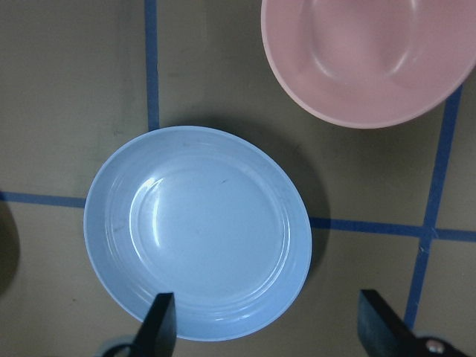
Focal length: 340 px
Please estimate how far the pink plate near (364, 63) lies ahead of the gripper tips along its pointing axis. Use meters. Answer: 0.110 m
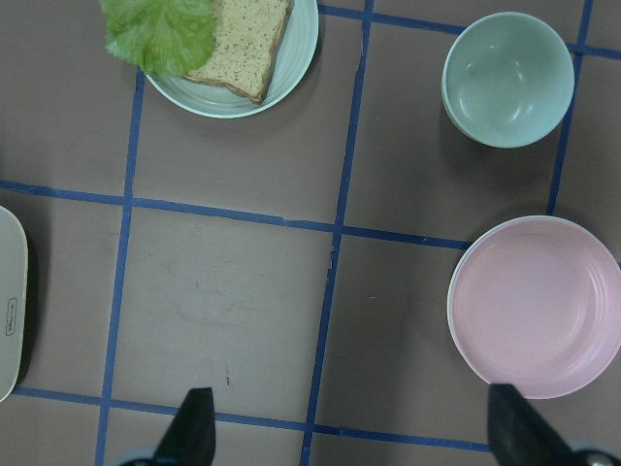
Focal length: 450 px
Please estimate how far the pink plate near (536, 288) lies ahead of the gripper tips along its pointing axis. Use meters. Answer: 0.360 m
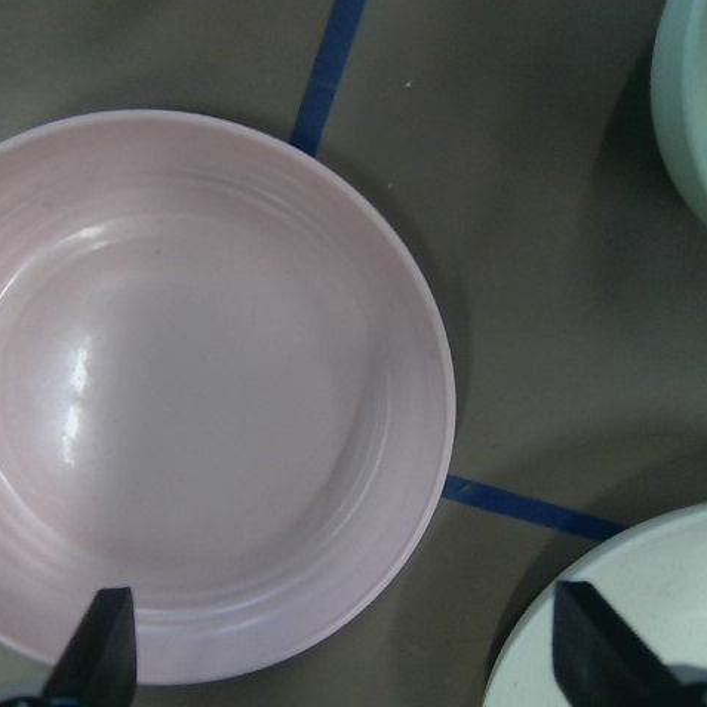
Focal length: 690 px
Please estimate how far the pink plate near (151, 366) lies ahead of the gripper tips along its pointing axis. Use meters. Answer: 0.080 m
